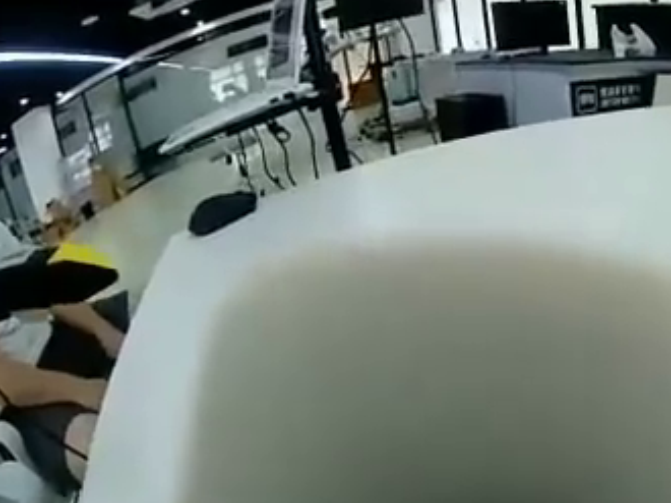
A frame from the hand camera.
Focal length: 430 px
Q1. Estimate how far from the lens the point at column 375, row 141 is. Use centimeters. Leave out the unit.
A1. 423.6

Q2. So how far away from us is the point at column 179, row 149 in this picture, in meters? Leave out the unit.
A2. 0.620

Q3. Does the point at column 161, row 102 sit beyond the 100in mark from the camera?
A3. Yes.

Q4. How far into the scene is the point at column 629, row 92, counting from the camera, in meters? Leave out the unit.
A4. 1.693

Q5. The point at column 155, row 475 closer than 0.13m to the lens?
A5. No.

